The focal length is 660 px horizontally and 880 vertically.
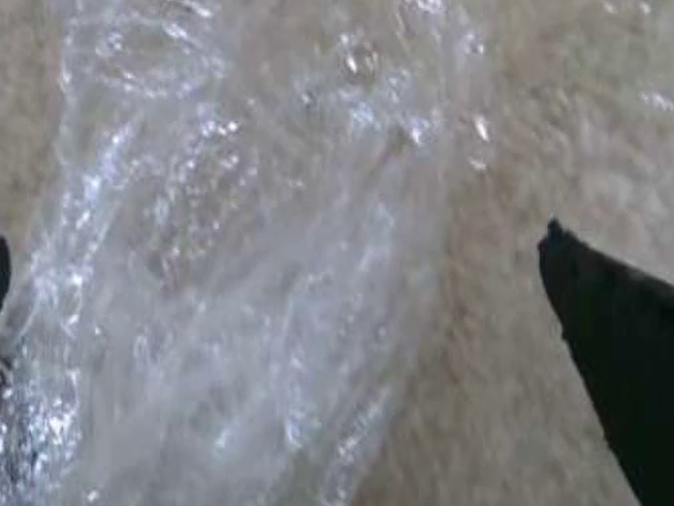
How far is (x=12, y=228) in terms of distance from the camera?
15.6cm

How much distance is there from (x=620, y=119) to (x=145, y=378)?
0.12 metres

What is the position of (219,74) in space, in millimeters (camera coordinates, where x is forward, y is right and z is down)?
(175, -32, -36)

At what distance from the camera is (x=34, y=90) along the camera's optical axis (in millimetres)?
174

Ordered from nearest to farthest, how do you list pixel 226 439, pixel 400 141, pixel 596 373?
1. pixel 596 373
2. pixel 226 439
3. pixel 400 141

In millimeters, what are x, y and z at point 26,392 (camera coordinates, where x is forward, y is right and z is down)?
(139, -70, 24)

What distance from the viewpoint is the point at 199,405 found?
13.8cm

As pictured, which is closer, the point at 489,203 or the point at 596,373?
the point at 596,373

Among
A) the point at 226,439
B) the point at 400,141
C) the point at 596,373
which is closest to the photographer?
the point at 596,373

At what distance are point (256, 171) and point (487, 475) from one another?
0.07 m

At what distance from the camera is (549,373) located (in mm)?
143

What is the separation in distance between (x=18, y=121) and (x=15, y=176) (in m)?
0.01

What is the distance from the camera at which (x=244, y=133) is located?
0.17 m

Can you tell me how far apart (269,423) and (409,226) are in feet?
0.16

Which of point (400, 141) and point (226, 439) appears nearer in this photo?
point (226, 439)

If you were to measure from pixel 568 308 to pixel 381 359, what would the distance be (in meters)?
0.04

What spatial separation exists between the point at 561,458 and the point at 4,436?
4.55 inches

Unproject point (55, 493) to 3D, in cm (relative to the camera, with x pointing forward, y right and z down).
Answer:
(13.1, -5.9, 3.8)

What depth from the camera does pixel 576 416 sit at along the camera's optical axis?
14.0cm

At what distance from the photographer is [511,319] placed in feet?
0.48

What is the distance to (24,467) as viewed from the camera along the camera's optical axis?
5.21 inches

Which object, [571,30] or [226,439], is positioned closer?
[226,439]

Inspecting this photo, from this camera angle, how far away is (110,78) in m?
0.17
